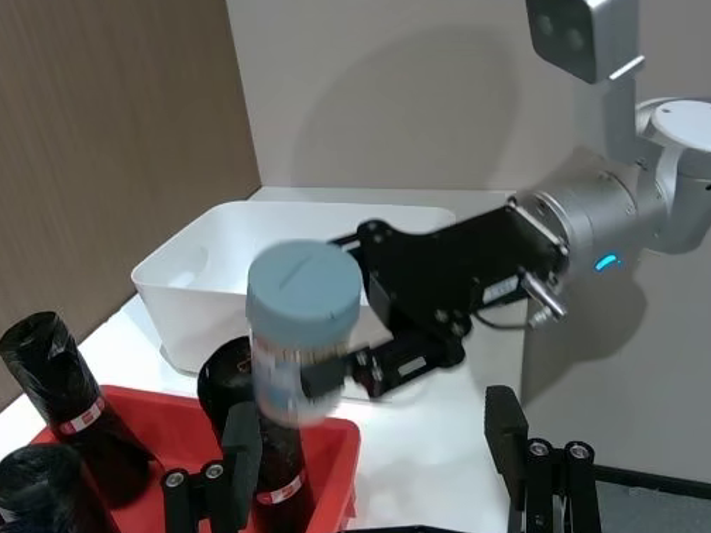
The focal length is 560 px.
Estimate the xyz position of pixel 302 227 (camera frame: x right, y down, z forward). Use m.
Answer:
(-0.064, -0.047, 0.671)

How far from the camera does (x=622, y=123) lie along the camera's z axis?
259 mm

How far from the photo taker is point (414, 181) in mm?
950

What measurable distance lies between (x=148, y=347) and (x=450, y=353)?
47.4 centimetres

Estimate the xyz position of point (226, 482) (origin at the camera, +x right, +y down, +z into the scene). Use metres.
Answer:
(-0.036, 0.060, 0.158)

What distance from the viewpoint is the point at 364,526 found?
42.8 centimetres

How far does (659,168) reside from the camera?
1.003 ft

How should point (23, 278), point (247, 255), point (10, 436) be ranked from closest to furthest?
point (10, 436) < point (23, 278) < point (247, 255)

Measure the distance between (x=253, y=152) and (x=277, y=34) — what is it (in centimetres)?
21.6

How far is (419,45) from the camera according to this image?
2.723ft

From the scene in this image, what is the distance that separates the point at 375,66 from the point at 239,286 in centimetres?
41.9

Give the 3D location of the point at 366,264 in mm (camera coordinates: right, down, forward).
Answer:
(5, -1, 283)

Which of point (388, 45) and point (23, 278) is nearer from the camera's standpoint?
point (23, 278)

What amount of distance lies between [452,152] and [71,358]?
2.225 feet

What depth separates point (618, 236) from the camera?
30.3 centimetres

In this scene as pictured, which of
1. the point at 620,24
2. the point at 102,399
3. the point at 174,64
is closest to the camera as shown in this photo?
the point at 620,24

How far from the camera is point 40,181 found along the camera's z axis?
58.3cm

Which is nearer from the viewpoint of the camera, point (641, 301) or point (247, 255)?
point (247, 255)

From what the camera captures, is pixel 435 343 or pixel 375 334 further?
pixel 375 334

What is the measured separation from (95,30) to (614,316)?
93.7 centimetres

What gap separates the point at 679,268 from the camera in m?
0.931

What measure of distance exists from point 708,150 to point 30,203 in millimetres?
602

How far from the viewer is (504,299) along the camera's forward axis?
0.293 meters
